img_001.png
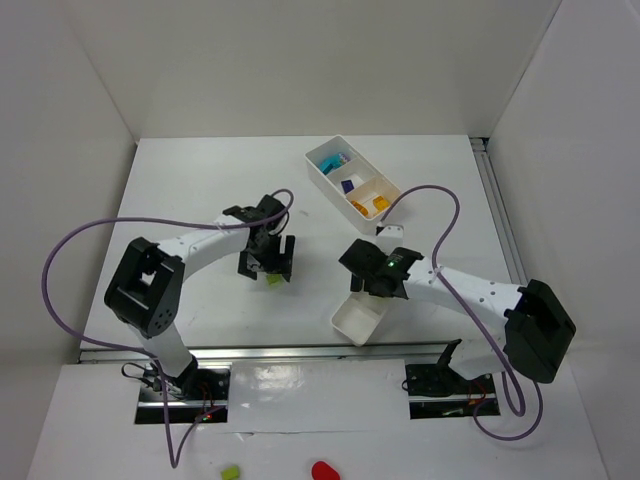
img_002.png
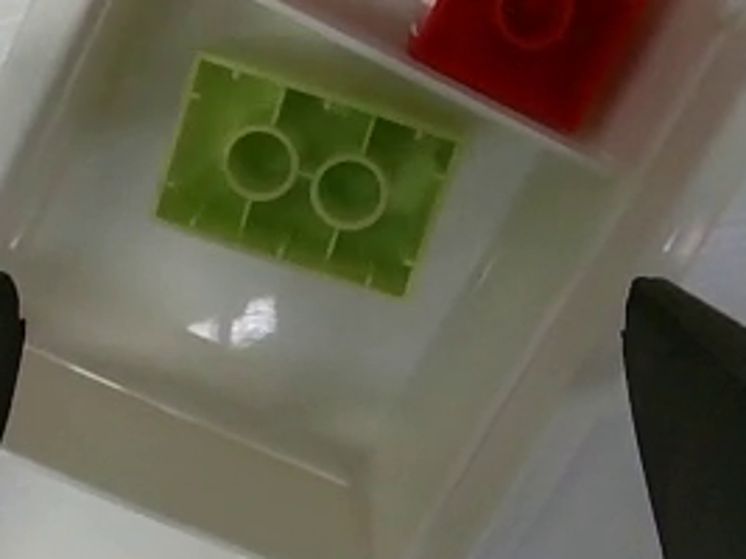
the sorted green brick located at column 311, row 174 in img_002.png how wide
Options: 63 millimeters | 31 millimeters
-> 31 millimeters
